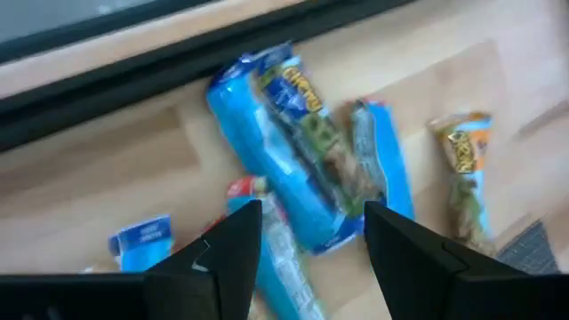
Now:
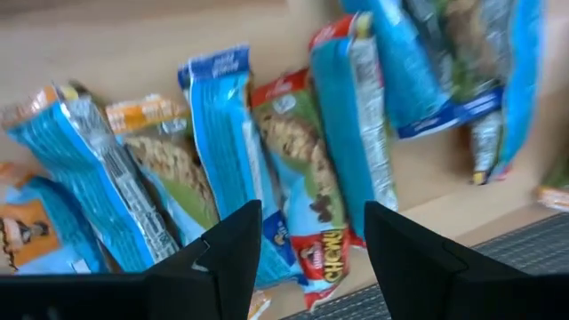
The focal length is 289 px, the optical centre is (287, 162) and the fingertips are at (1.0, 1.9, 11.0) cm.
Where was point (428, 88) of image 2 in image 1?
[325, 216]
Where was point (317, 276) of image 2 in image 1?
out of view
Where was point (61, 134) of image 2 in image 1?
out of view
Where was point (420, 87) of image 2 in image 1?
[318, 217]
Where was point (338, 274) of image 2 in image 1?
out of view
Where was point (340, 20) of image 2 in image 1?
[243, 181]
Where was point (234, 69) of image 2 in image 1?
[158, 236]
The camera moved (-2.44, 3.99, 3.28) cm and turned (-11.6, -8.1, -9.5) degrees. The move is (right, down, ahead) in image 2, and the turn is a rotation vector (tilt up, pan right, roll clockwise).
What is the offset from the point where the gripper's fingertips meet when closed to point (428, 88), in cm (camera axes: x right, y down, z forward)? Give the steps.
In image 1: (325, 216)
Lens distortion: small
Corrected for the turn = (325, 216) rotated by (11.6, 8.1, 9.5) degrees = (362, 167)
Parallax in y = 167 - 88 = 79 px
Pixels from centre = 167 - 162 = 5 px
Depth = (focal length × move down - pixels from centre × move ahead) / parallax = (289 × 3.99 - 5 × 3.28) / 79 = (1153.11 - 16.4) / 79 = 1136.71 / 79 = 14.4 cm
Right of the camera = (x - centre x) × depth / focal length = (428 - 287) × 14.4 / 289 = 7.0 cm
Down from the camera = (y - centre y) × depth / focal length = (88 - 162) × 14.4 / 289 = -3.7 cm
From the fingertips = (right, down, depth) - fingertips = (7.0, -3.7, 14.4) - (1.0, 1.9, 11.0) = (6.0, -5.6, 3.4) cm
Would the fingertips close on that exact spot? no
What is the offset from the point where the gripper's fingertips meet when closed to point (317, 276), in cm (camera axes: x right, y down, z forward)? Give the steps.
In image 1: out of view, so can't triangulate
Depth ≈ 15.9 cm
Right of the camera = (x - centre x) × depth / focal length = (317 - 287) × 15.9 / 289 = 1.7 cm
Down from the camera = (y - centre y) × depth / focal length = (276 - 162) × 15.9 / 289 = 6.3 cm
From the fingertips = (right, down, depth) - fingertips = (1.7, 6.3, 15.9) - (1.0, 1.9, 11.0) = (0.7, 4.4, 4.9) cm
Would the fingertips close on that exact spot? no
